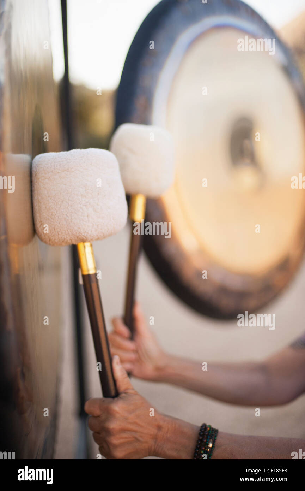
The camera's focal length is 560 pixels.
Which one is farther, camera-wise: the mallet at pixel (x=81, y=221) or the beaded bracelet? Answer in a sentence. Comparing the mallet at pixel (x=81, y=221) with the beaded bracelet, the object at greater depth is the beaded bracelet.
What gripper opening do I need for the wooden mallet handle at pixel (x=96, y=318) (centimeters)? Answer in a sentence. The wooden mallet handle at pixel (x=96, y=318) is approximately 1.9 cm in width.
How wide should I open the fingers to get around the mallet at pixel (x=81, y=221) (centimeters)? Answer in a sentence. Width-wise, the mallet at pixel (x=81, y=221) comes in at 10.7 cm.
